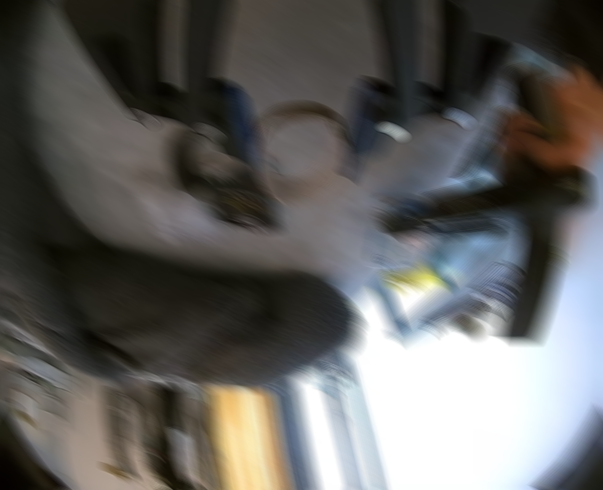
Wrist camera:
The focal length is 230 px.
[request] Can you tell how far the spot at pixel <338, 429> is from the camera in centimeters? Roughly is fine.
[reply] 157 centimetres
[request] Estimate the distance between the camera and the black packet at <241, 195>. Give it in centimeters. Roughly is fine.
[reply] 18 centimetres
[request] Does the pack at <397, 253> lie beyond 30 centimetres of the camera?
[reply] nope
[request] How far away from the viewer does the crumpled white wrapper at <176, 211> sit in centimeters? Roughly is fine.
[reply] 16 centimetres
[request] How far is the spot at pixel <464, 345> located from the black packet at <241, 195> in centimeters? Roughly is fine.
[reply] 133 centimetres
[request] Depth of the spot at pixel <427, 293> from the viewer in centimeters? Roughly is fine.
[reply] 111 centimetres
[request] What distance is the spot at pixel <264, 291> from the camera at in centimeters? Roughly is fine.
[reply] 27 centimetres
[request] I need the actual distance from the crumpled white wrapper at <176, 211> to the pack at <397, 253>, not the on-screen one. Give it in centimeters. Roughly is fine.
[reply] 20 centimetres
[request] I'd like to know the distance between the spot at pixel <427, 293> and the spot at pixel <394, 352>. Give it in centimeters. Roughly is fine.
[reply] 69 centimetres
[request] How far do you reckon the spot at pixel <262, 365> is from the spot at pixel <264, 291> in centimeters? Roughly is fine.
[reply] 9 centimetres
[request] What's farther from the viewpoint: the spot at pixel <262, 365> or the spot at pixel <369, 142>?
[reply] the spot at pixel <262, 365>
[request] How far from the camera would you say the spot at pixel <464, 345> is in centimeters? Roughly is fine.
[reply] 92 centimetres
